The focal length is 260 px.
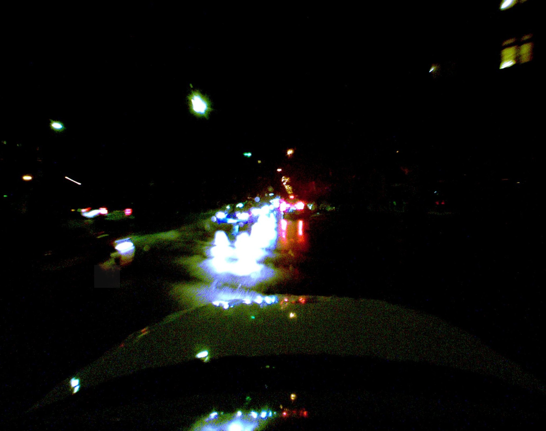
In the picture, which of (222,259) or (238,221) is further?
(238,221)

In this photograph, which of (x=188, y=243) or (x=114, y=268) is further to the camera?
(x=188, y=243)

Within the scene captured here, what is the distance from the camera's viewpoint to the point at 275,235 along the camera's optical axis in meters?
10.8

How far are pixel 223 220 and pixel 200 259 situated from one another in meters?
7.45

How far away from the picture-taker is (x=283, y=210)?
2366cm

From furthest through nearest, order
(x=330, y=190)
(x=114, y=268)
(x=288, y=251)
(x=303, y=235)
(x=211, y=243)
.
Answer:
1. (x=330, y=190)
2. (x=303, y=235)
3. (x=211, y=243)
4. (x=288, y=251)
5. (x=114, y=268)

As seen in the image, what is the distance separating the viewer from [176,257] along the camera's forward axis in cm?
704

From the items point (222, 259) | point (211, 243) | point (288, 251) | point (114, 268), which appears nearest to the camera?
point (114, 268)

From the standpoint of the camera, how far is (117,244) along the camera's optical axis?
520 centimetres

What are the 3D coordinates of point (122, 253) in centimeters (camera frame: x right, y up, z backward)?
(-294, -73, -538)

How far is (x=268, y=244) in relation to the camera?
8.64 metres

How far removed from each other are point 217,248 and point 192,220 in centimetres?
4033

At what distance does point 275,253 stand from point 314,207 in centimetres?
2446

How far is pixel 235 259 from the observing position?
6.68m

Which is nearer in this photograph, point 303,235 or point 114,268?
point 114,268

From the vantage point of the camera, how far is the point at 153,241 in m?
9.71

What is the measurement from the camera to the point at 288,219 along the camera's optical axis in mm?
23527

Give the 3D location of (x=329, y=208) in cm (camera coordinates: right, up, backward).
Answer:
(640, 79, -2822)

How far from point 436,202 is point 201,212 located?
2670 cm

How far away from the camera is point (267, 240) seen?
31.0ft

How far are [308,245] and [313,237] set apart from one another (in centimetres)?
161

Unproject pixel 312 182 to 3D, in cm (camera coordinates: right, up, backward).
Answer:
(421, 341, -2641)

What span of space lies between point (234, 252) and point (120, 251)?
9.34 ft
